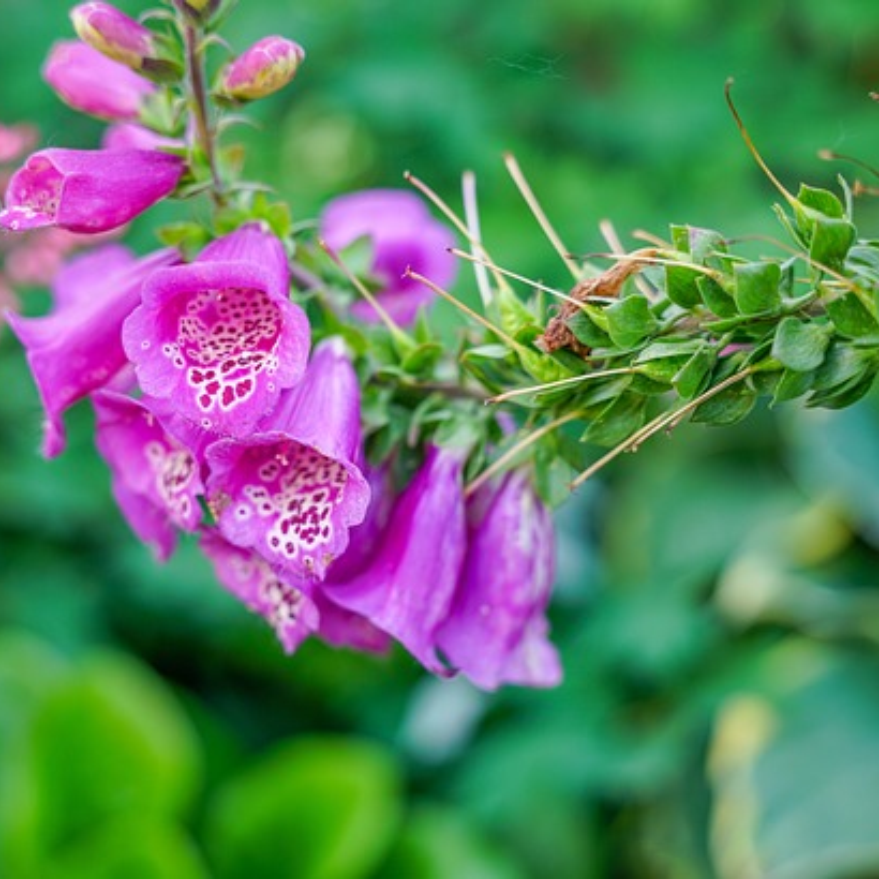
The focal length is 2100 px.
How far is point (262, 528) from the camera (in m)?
0.35
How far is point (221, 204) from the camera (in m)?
0.37
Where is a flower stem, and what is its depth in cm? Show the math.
Pixel: (200, 103)
Opposite edges: (183, 11), (217, 206)
Apparent size = sqrt((217 - 183)^2 + (206 - 11)^2) = 198 px
Real size: about 3.4 cm
Distance = focal length * real size / apparent size = 2100 * 3.4 / 198 = 36.1 cm
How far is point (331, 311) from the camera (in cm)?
37.2
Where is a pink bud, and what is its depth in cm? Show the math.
Pixel: (86, 189)
Opposite edges: (5, 202), (183, 170)
Apparent size = sqrt((183 - 5)^2 + (202 - 170)^2) = 181 px
Real size: about 3.1 cm
Distance = focal length * real size / apparent size = 2100 * 3.1 / 181 = 36.0 cm
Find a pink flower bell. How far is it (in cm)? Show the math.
Pixel: (221, 333)
Opposite edges: (189, 421), (260, 226)
Apparent size = sqrt((260 - 189)^2 + (421 - 226)^2) = 208 px
Real size: about 3.5 cm
Distance = focal length * real size / apparent size = 2100 * 3.5 / 208 = 35.3 cm
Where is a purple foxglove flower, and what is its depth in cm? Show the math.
Pixel: (296, 472)
Opposite edges: (266, 558), (341, 344)
Apparent size = sqrt((341 - 266)^2 + (558 - 344)^2) = 227 px
Real size: about 3.9 cm
Distance = focal length * real size / apparent size = 2100 * 3.9 / 227 = 36.1 cm
